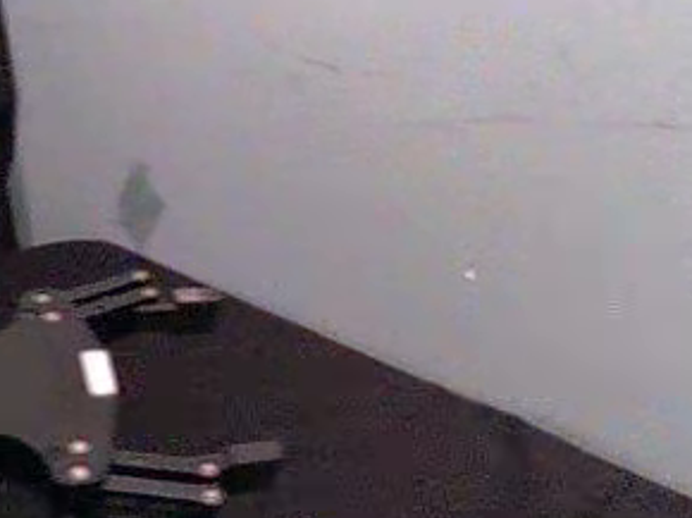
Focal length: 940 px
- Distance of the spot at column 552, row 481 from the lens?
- 492 millimeters
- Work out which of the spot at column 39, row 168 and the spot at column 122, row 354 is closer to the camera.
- the spot at column 122, row 354
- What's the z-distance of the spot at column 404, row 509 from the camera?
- 468 millimeters
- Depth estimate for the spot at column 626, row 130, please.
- 470 millimeters
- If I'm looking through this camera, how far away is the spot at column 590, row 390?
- 521 millimeters
